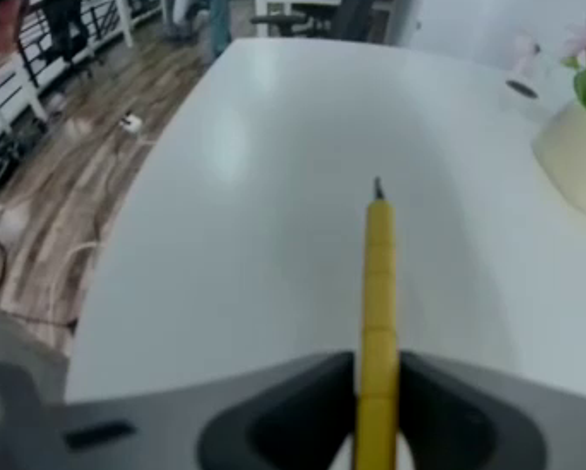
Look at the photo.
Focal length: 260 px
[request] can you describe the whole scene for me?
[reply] a dark gripper is holding a long yellow stick with a dark tip over a mostly bare white table. there's a light-colored pot with flowers off to the right. to the left you can see a wood-look floor with cables on it, and there's more furniture in the background.
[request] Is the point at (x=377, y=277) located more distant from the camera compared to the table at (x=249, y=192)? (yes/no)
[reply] No.
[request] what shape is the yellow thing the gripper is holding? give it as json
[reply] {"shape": "long, thin stick with a narrow dark tip"}
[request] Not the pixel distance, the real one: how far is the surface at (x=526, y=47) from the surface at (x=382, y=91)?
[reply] About 16.7 cm.
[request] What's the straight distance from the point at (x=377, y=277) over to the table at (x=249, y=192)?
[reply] About 11.4 cm.
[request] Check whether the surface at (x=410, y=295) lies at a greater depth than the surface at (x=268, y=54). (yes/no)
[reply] No.
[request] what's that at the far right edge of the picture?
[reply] it's a cream-colored pot or vase with pink flowers and some green leaves.
